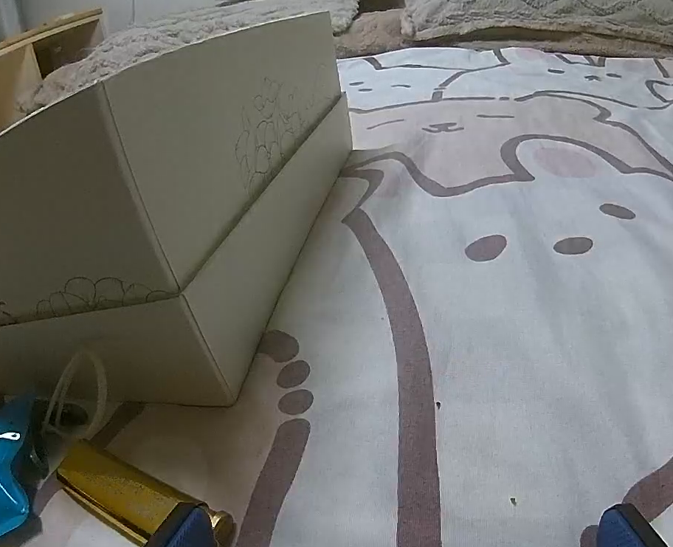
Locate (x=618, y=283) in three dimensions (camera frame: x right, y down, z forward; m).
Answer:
(0.113, -0.001, 0.160)

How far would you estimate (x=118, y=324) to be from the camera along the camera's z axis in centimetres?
14.2

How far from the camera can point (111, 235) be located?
12.3 centimetres

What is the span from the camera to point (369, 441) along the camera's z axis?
12.7 cm

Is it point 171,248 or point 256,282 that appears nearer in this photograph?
point 171,248

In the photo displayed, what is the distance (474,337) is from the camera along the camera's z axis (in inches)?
5.99

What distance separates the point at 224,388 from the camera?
15.3cm

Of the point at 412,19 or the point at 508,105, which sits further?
the point at 412,19

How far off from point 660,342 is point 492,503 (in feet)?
0.285

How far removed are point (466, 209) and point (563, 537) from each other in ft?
0.585

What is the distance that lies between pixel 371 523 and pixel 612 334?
0.344ft

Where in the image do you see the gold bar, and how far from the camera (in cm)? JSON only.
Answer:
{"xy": [138, 497], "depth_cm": 11.9}

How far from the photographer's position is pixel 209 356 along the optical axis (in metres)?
0.145

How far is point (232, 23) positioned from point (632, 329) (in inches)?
37.29

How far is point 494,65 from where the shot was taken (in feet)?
1.937

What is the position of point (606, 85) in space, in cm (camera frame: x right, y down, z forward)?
(31.8, -25.8, 46.8)

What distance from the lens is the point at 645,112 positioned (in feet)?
1.205
